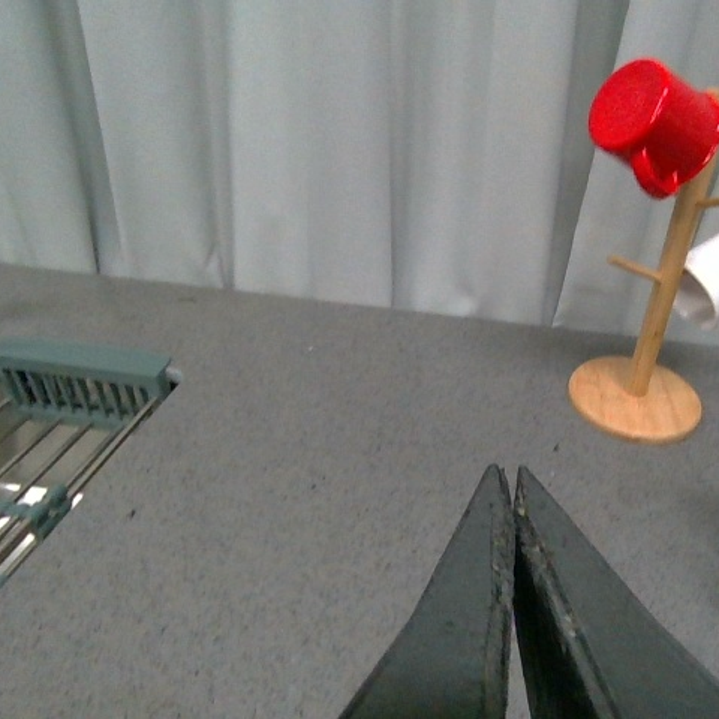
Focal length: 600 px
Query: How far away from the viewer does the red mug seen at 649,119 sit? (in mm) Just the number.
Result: 393
